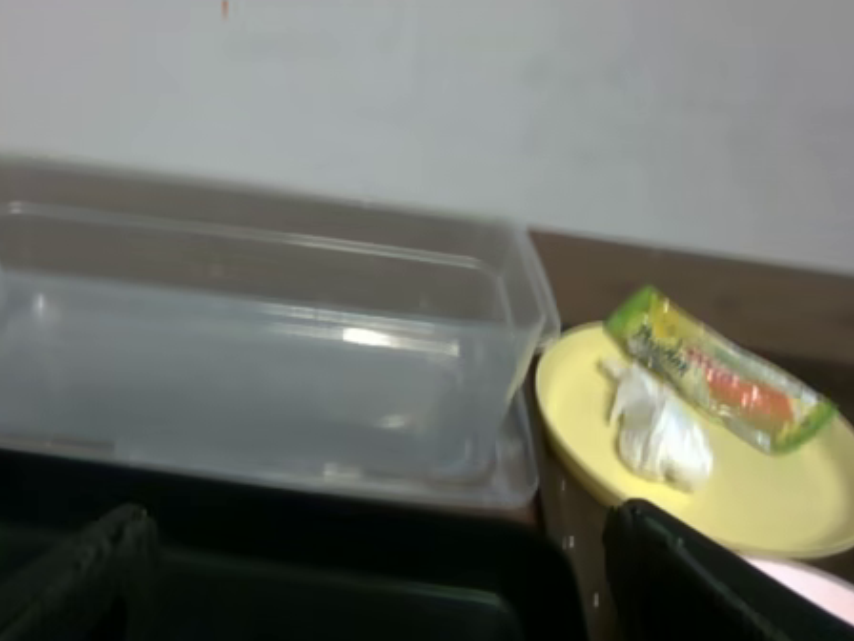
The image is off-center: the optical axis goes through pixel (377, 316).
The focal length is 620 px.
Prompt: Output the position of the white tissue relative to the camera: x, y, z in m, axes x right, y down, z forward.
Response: (0.148, 0.065, 0.320)

